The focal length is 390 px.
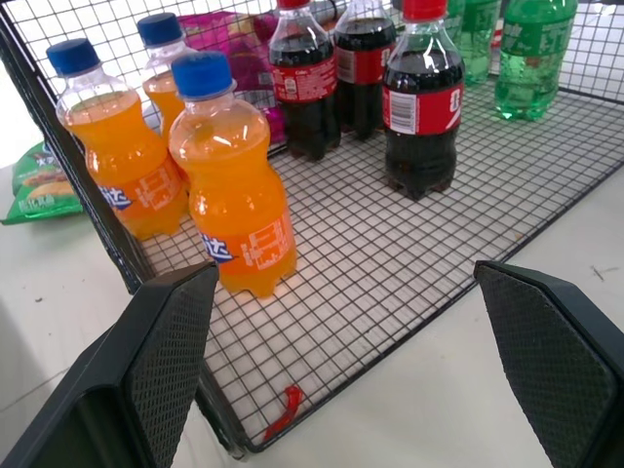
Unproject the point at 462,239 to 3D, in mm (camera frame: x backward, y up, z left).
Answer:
(-293, -1, -117)

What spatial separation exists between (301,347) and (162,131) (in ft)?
0.683

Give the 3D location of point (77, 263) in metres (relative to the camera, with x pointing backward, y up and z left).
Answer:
(-0.337, -0.022, 0.207)

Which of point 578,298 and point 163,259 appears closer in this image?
point 578,298

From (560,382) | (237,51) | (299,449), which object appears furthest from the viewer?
(237,51)

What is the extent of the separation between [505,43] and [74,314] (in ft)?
1.512

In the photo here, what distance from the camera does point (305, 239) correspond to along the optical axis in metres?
0.321

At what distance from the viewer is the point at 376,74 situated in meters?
0.366

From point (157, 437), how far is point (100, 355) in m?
0.018

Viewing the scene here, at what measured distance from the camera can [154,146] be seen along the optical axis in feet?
0.992

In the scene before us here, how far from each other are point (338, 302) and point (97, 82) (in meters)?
0.230

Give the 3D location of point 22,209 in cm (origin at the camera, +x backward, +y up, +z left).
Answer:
(-36.0, 2.9, 27.5)

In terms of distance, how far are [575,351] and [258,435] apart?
18.1 cm

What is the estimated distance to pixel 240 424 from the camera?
21.0 centimetres

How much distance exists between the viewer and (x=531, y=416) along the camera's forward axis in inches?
3.11

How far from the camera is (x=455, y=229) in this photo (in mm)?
303

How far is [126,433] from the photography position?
6.1 cm

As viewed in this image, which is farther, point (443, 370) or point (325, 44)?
point (325, 44)

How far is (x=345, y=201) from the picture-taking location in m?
0.352

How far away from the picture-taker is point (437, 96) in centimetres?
27.2

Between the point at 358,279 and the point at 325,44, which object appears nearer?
the point at 358,279

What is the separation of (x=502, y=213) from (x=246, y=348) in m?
0.227

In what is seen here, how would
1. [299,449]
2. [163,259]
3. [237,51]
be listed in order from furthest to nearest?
[237,51] > [163,259] > [299,449]
